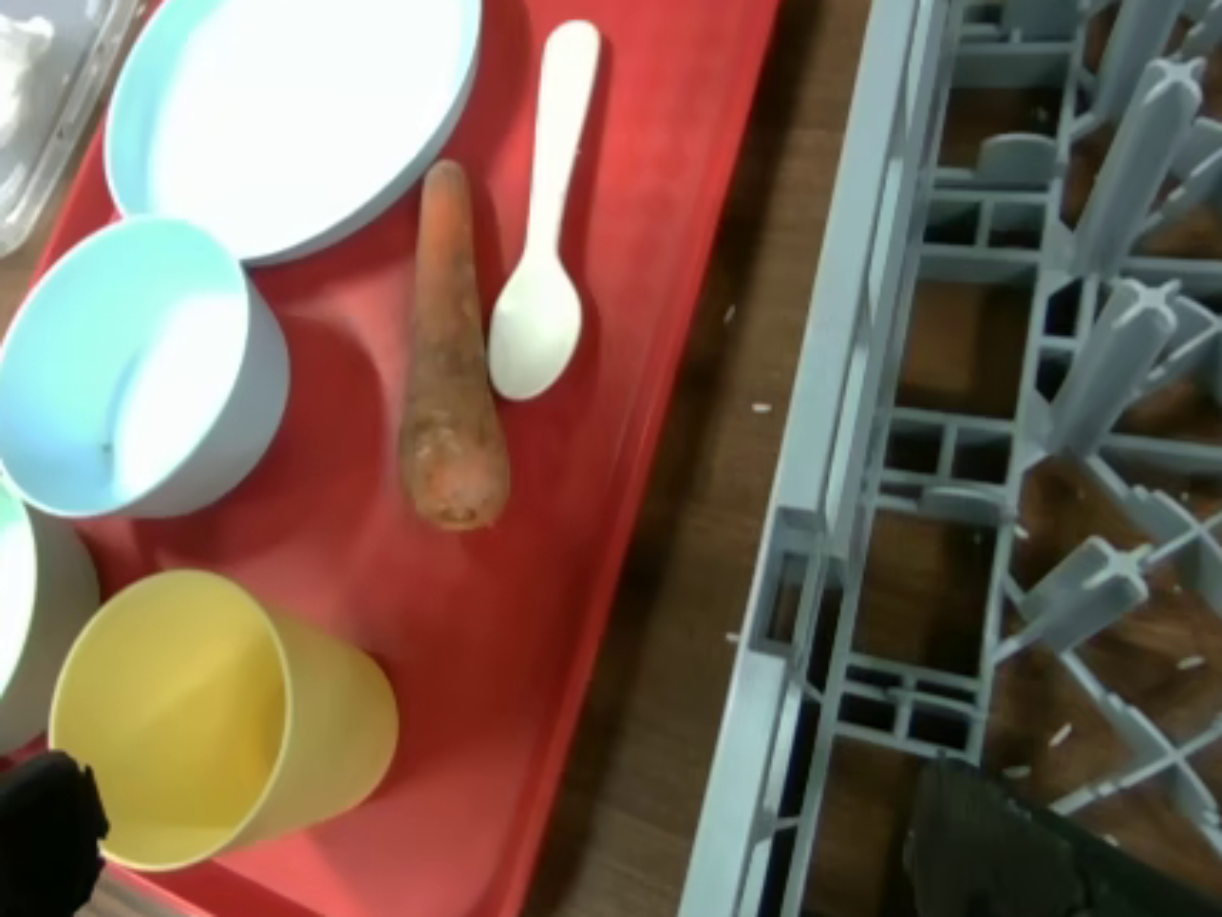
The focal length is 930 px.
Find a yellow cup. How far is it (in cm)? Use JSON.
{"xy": [226, 710], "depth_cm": 29.7}
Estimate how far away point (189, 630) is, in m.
0.272
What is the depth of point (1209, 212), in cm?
25.9
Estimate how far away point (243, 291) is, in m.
0.327
